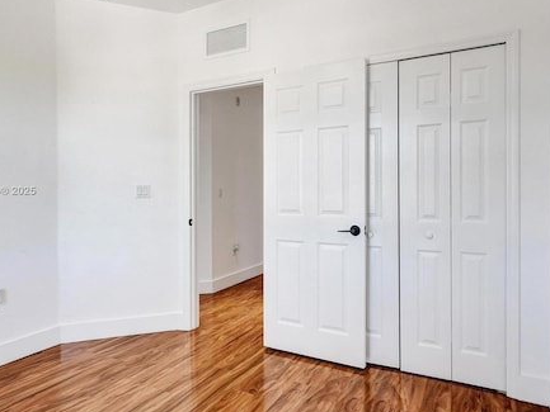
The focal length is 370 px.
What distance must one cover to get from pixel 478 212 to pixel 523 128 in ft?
1.81

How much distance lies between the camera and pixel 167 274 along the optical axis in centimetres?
340

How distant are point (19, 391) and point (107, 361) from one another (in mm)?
541

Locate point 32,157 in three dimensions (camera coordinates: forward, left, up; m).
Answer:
(2.97, 1.94, 0.39)

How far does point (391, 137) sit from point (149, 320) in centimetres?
258

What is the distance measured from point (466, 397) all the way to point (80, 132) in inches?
136

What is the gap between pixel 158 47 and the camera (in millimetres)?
3320

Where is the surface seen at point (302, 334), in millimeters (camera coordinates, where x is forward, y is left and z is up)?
(2829, -214, -963)

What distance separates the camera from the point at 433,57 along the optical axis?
236 cm

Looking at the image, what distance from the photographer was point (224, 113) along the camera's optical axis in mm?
4667

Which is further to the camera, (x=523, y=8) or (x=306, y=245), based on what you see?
(x=306, y=245)

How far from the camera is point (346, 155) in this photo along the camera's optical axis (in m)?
2.62

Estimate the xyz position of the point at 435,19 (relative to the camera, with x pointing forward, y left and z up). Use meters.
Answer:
(2.33, -1.04, 1.21)

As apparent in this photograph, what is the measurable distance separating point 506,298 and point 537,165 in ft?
2.65

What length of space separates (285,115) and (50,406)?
241 cm

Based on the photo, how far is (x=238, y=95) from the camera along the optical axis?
4.89 meters

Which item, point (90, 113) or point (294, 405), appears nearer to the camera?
point (294, 405)

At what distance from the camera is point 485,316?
2285mm

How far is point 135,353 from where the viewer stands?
2941 millimetres

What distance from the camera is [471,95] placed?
2262 mm

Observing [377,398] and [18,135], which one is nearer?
[377,398]
